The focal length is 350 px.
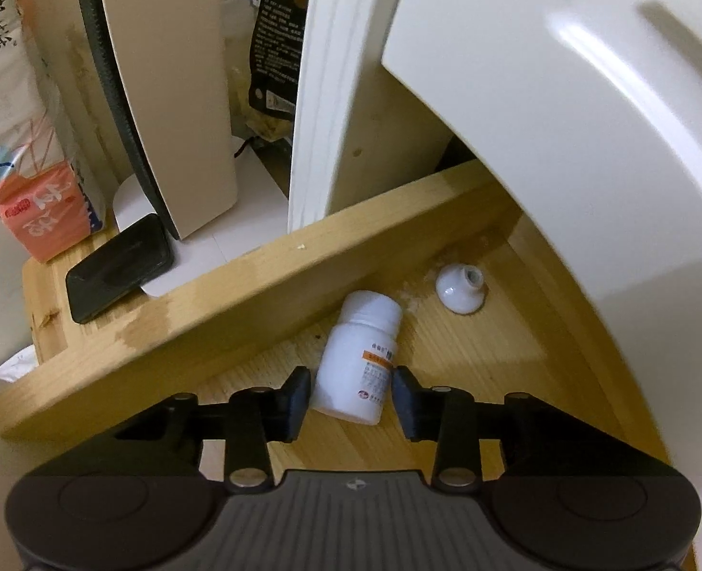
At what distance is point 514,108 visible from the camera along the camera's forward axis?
0.201 ft

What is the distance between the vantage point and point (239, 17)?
30.3 centimetres

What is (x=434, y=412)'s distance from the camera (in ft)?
0.302

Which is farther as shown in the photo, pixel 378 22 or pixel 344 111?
pixel 344 111

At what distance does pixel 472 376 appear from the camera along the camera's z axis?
182mm

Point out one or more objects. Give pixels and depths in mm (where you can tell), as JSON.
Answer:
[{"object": "tissue pack", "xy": [31, 206]}, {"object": "black phone", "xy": [117, 273], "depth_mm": 356}, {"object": "white pill bottle", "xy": [355, 364], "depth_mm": 141}]

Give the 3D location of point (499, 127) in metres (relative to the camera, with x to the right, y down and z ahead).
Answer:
(0.032, -0.034, 0.067)

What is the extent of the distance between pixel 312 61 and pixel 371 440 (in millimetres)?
165

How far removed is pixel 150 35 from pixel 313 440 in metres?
0.265

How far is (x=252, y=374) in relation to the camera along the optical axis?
0.541ft

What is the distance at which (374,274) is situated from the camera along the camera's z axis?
0.166 meters

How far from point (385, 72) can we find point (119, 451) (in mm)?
119

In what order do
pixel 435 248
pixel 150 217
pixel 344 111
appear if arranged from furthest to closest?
pixel 150 217 > pixel 435 248 > pixel 344 111

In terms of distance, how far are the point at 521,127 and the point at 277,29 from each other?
0.328m

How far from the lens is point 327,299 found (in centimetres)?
15.8

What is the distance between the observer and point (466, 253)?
213 mm

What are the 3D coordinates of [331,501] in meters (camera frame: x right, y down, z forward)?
(-0.003, 0.035, 0.051)

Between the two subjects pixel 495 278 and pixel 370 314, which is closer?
pixel 370 314
